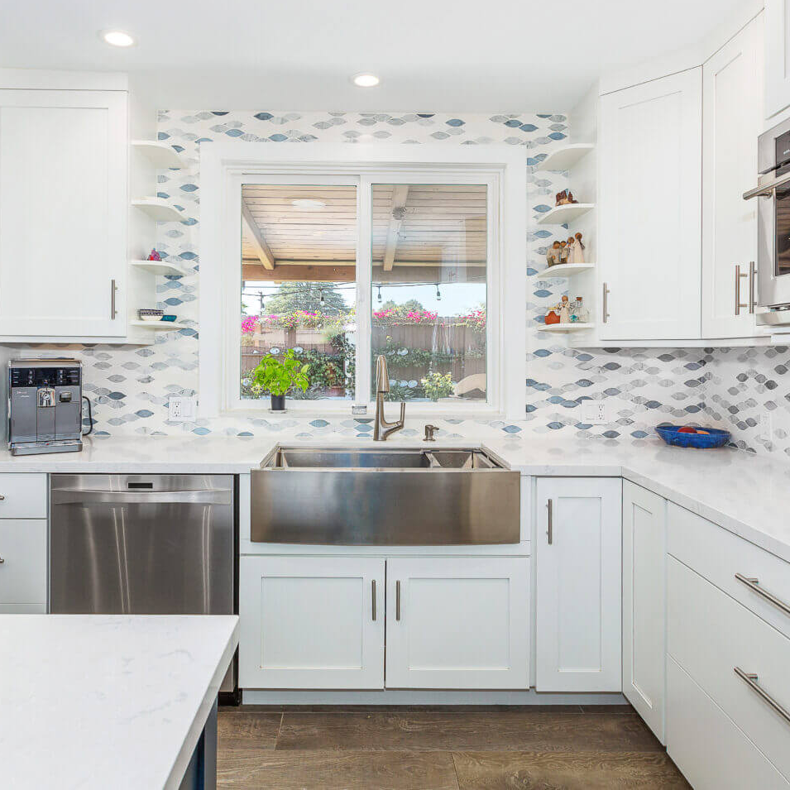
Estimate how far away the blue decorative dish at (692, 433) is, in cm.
242.8
